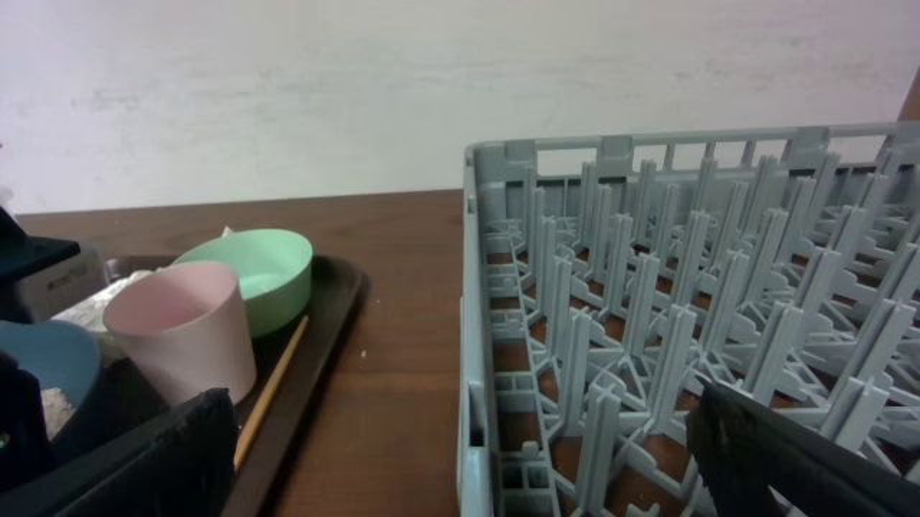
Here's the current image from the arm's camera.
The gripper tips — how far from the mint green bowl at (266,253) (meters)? 0.384 m.
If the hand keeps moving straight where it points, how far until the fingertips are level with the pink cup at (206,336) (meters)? 0.150 m.
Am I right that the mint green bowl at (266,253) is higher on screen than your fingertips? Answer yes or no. Yes.
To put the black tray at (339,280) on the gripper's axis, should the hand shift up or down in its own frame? Down.
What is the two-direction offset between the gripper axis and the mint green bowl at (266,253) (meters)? 0.179 m to the left, 0.107 m down.
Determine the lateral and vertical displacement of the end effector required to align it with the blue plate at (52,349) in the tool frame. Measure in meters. 0.285 m to the left, 0.123 m down.
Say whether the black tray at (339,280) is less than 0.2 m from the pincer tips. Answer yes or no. No.
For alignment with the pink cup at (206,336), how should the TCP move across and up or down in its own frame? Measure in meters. 0.144 m to the left, 0.081 m down.
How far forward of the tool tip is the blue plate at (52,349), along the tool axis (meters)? 0.194 m.
